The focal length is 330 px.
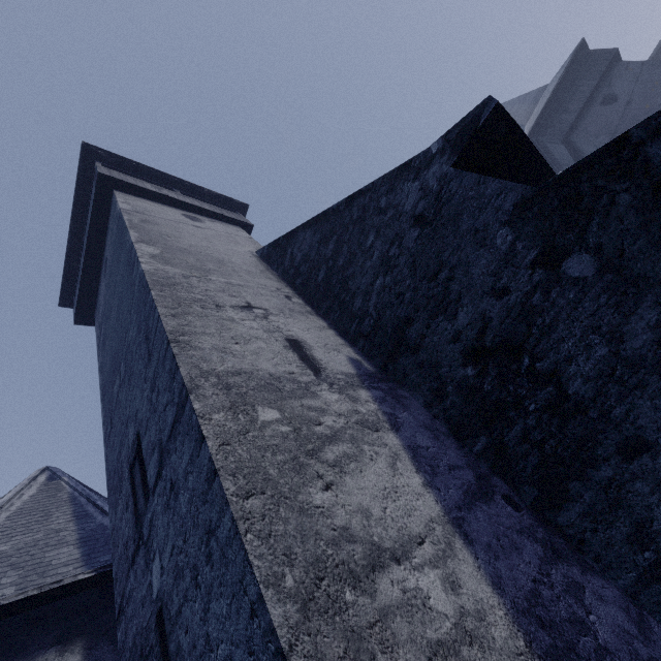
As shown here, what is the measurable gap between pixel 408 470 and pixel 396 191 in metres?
3.31

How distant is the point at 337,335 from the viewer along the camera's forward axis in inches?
185

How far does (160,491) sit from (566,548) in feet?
10.7

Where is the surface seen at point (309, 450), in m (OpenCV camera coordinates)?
(-0.15, 0.87, 2.39)

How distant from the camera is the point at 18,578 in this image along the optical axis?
439 cm

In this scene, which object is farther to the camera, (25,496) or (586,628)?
(25,496)

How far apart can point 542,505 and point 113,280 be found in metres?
7.26

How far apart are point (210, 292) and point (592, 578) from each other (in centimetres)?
454

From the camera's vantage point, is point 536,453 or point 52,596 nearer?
point 536,453

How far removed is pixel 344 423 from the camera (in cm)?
285

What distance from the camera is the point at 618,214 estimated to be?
7.52 ft

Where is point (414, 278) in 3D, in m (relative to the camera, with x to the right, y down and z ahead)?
(1.00, -0.62, 3.92)

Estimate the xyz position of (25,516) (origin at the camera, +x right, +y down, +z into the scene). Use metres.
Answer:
(-5.39, 3.29, 5.83)

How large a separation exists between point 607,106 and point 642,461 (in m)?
18.6

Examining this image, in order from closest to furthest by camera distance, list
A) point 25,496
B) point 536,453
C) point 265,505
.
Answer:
point 265,505
point 536,453
point 25,496

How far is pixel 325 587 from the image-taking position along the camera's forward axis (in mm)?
1597

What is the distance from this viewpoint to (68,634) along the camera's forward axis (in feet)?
13.2

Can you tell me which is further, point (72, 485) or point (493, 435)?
point (72, 485)

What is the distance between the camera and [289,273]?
20.1 feet

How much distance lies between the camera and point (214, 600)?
6.02 feet

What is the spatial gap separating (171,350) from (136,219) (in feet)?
14.5

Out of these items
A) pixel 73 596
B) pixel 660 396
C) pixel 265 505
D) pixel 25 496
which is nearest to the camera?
pixel 265 505

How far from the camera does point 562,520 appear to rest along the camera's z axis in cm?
265
